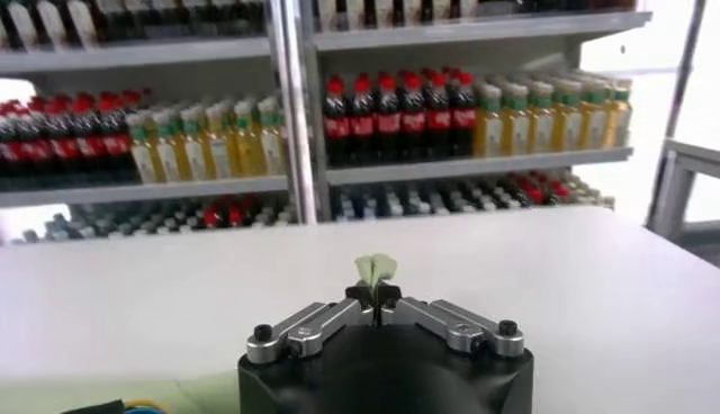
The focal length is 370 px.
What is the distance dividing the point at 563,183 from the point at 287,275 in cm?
103.4

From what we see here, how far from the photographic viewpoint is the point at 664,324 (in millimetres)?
320

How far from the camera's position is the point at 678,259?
0.413 m

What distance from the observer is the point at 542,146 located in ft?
3.509

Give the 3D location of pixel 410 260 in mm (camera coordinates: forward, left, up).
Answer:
(443, -54, -58)

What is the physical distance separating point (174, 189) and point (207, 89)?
439mm

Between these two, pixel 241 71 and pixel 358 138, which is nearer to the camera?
pixel 358 138

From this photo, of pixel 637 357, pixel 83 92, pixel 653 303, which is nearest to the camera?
pixel 637 357

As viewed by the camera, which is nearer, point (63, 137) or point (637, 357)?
point (637, 357)

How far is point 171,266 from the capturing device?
463mm

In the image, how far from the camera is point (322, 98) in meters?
1.006

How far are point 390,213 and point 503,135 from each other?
39.2 cm

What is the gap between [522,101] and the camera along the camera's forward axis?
1.026 meters

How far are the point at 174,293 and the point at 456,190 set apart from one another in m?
1.021

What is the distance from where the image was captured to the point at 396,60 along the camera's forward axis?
1.276 meters

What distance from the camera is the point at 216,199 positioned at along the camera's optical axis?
4.017ft

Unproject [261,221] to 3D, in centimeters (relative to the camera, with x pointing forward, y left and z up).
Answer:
(116.0, 31.9, -3.0)

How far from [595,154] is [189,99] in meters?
1.316

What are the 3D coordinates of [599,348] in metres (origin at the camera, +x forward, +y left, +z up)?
(0.300, -0.190, -0.111)

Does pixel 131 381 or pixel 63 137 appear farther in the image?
pixel 63 137

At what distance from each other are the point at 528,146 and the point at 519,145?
2.9cm

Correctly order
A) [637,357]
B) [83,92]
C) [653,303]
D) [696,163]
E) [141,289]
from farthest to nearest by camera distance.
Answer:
1. [83,92]
2. [696,163]
3. [141,289]
4. [653,303]
5. [637,357]

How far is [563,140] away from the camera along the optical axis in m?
1.059
